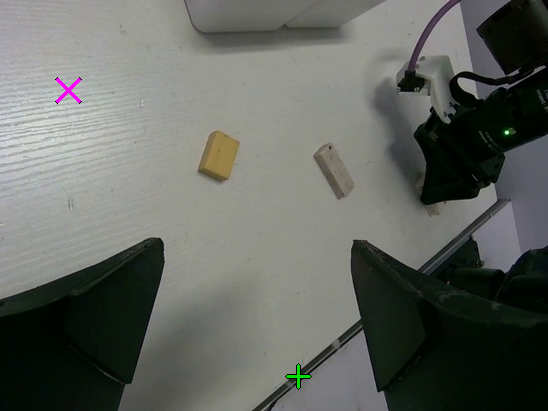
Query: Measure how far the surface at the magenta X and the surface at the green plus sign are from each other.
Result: about 0.291 metres
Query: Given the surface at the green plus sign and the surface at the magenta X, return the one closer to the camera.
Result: the surface at the magenta X
